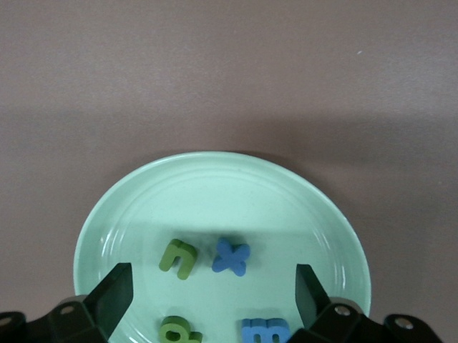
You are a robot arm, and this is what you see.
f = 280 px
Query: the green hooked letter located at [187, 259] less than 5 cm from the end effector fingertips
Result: Yep.
